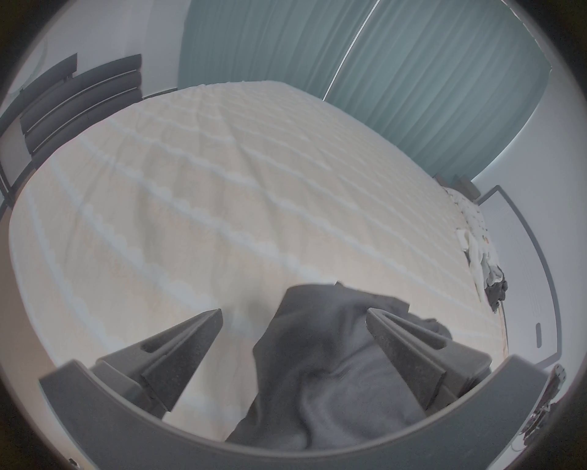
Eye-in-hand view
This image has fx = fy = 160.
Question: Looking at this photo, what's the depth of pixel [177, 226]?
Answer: 142 mm.

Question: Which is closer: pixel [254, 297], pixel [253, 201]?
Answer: Pixel [254, 297].

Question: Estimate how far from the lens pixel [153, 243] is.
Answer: 124 mm.

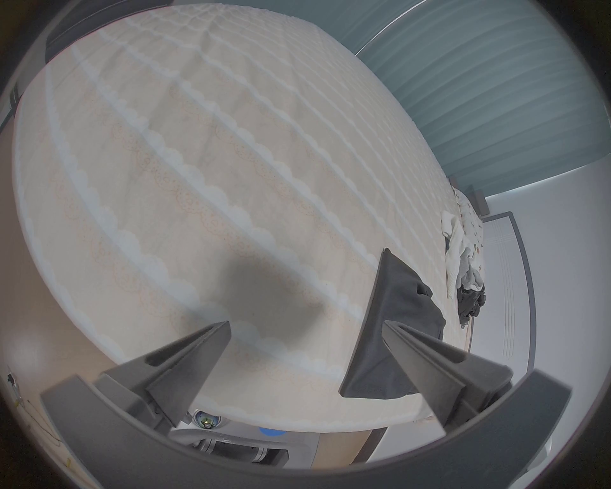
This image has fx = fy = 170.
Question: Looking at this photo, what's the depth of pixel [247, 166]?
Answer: 151 mm.

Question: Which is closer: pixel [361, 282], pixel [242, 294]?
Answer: Pixel [242, 294].

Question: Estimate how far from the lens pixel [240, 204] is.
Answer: 141 mm.

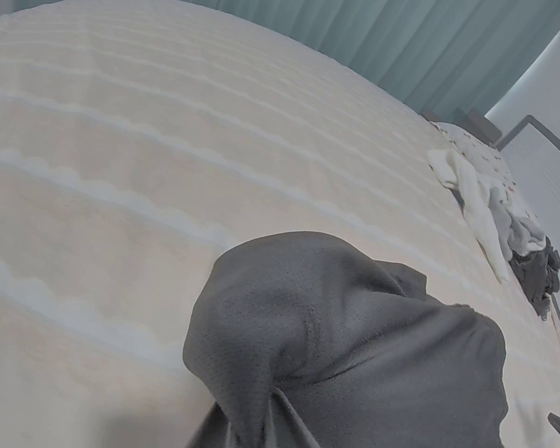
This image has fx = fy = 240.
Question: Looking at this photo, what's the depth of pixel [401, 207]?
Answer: 303 mm.

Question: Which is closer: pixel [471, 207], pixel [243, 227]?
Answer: Pixel [243, 227].

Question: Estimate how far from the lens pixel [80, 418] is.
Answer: 58 mm.

